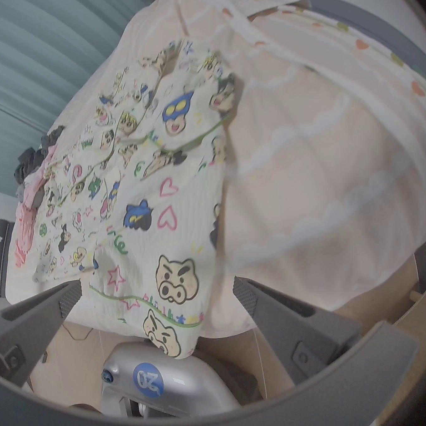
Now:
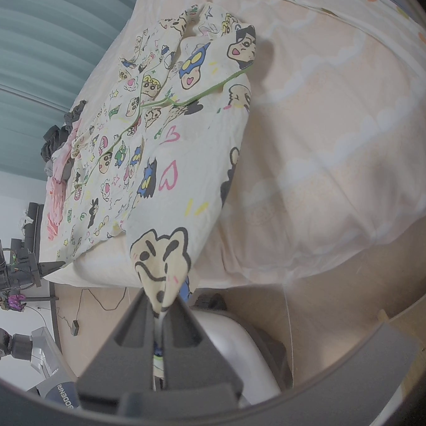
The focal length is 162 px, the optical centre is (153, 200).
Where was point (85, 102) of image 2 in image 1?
[63, 127]
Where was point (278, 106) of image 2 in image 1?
[241, 181]
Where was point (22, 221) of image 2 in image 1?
out of view
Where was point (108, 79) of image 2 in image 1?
[87, 109]
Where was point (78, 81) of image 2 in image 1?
[60, 103]
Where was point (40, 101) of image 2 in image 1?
[21, 118]
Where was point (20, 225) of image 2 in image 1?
out of view
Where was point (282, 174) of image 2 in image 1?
[235, 255]
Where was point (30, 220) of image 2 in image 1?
out of view
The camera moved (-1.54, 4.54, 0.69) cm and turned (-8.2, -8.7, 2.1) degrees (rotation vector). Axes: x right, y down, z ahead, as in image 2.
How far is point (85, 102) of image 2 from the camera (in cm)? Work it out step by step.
Match in image 1: (63, 127)
Lens distortion: too large to triangulate
Depth by eye ≈ 76.0 cm
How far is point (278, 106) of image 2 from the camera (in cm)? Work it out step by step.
Match in image 1: (241, 181)
Lens distortion: too large to triangulate
Depth by eye ≈ 10.9 cm
